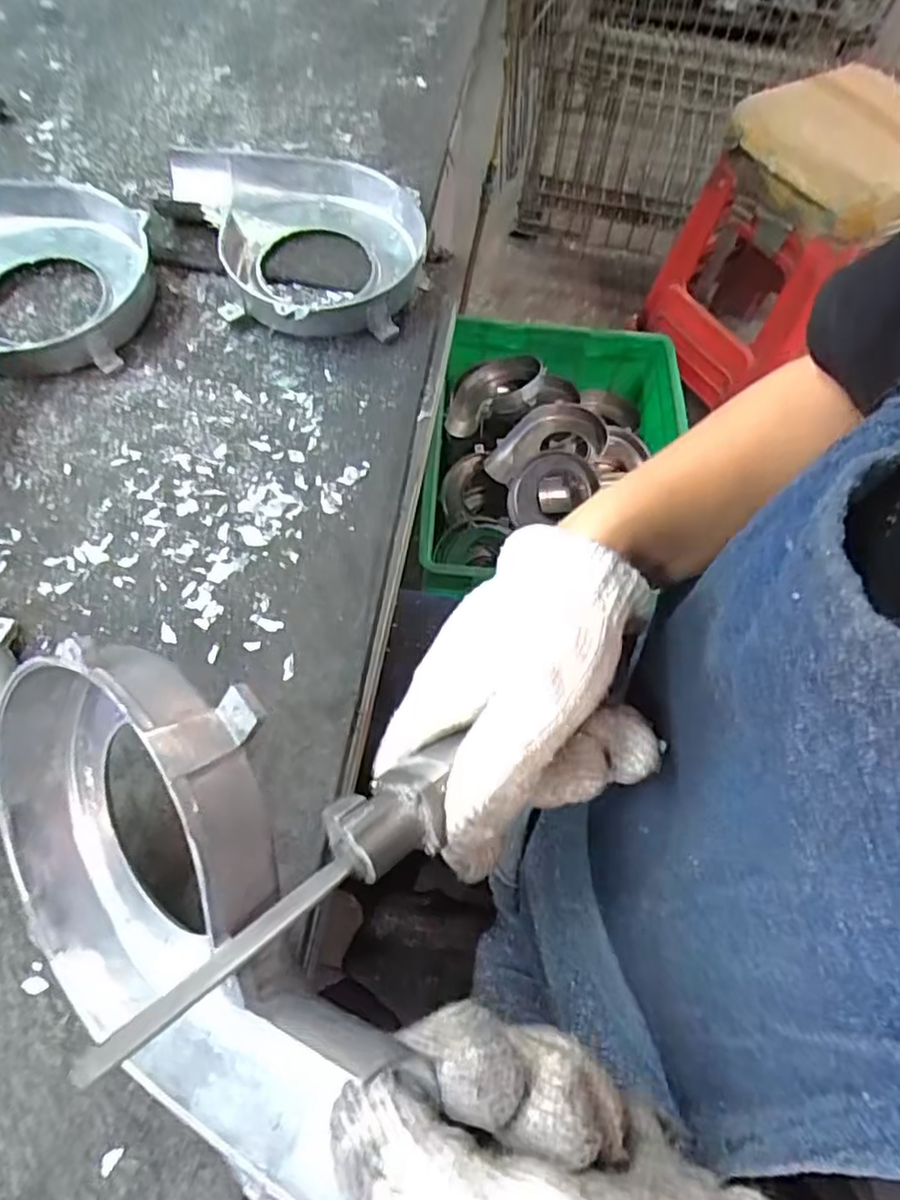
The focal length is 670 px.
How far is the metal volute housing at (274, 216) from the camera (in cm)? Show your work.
Edge pixels: (171, 200), (418, 201)
Actual span ≈ 18.0 cm
Span in the image = sqrt((418 - 171)^2 + (201 - 200)^2) = 247 px
Depth = focal length * actual span / span in the image = 670 * 18.0 / 247 = 48.8 cm
